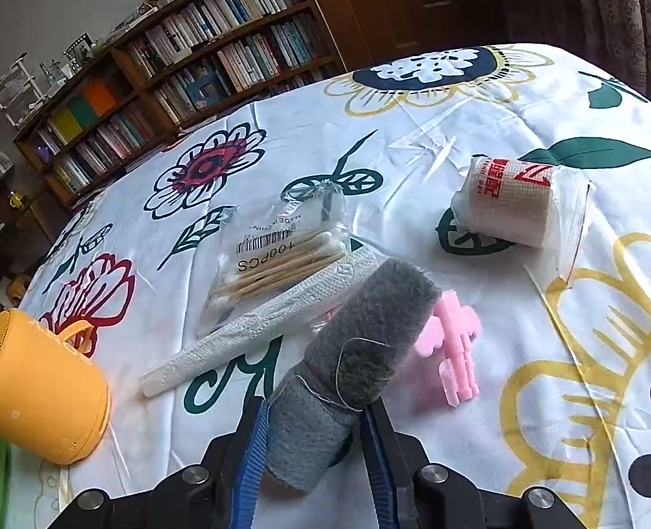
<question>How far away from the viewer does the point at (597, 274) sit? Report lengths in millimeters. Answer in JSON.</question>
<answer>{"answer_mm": 125}</answer>
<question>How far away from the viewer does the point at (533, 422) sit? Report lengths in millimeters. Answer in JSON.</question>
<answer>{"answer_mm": 100}</answer>
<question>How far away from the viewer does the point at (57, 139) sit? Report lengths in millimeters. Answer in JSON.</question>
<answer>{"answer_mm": 1432}</answer>
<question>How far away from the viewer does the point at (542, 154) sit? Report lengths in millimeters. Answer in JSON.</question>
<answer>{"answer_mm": 186}</answer>
